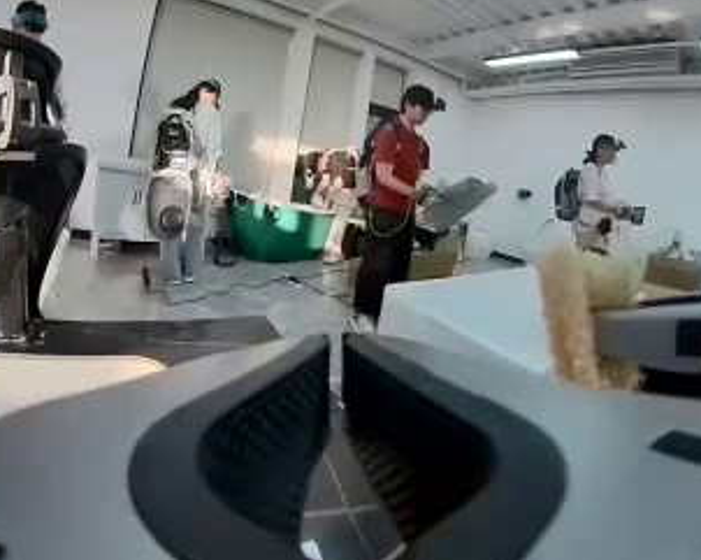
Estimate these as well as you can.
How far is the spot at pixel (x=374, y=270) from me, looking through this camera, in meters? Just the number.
2.32
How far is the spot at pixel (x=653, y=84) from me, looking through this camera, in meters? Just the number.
2.72
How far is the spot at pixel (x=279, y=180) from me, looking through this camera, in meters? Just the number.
3.84
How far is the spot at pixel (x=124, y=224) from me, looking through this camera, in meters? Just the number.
2.60
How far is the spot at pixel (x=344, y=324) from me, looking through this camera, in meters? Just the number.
2.43
